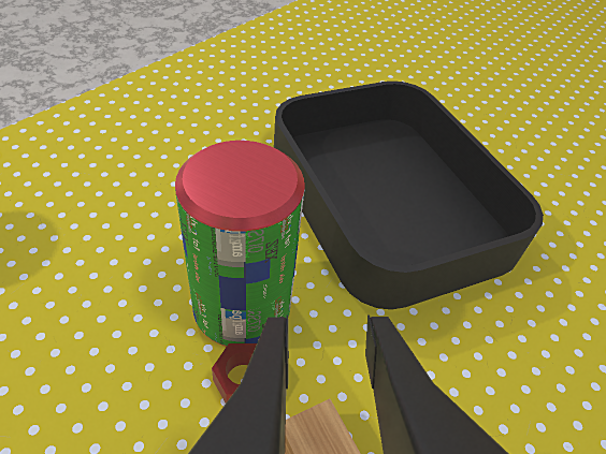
Q: What's the depth of the block near (322, 444) in this frame?
A) 17.2 cm B) 39.9 cm C) 26.2 cm D) 60.6 cm
A: C
Q: i need the depth for the can near (240, 236)
A) 23.5 cm B) 39.2 cm
A: A
Q: Pick the farther one: the nut near (228, 364) or the tray near (403, 193).
A) the nut B) the tray
A: B
Q: Straight-line distance, the can near (240, 236) to the nut near (228, 364)?
A) 21.6 cm B) 10.3 cm C) 4.9 cm D) 45.6 cm
A: B
Q: Check which of the spot at (83, 163) and the spot at (343, 320) is farther from the camera.
A) the spot at (343, 320) B) the spot at (83, 163)
A: B
